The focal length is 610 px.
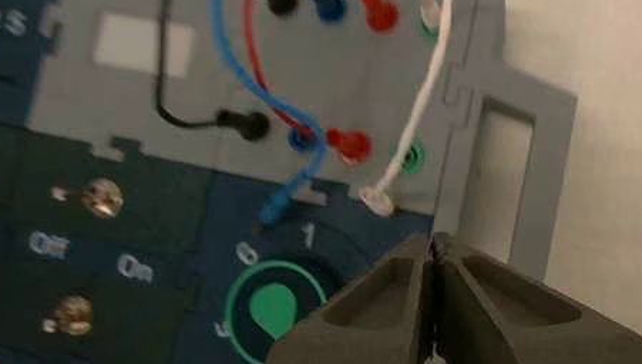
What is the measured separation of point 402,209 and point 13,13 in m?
0.215

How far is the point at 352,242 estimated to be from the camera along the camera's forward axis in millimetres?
250

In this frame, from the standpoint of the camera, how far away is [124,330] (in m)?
0.281

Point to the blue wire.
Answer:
(278, 209)

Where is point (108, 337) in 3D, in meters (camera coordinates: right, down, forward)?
(-0.091, 0.068, 0.283)

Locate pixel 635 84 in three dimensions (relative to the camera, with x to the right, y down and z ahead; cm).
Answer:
(16.5, -5.1, 29.7)

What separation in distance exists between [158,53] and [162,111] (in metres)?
0.027

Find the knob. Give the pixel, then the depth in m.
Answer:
(272, 307), 0.238 m

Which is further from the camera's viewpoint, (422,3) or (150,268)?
(150,268)

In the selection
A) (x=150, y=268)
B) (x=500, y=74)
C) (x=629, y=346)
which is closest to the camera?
(x=629, y=346)

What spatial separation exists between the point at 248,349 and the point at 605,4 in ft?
0.809

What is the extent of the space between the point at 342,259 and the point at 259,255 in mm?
36

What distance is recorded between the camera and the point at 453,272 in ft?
0.372

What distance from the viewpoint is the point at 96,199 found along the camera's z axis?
28.9cm

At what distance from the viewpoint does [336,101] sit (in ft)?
0.838

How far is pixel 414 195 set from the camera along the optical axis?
0.797ft

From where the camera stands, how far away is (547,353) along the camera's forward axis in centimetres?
7.7

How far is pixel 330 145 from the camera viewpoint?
9.78 inches

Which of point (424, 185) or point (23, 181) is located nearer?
point (424, 185)
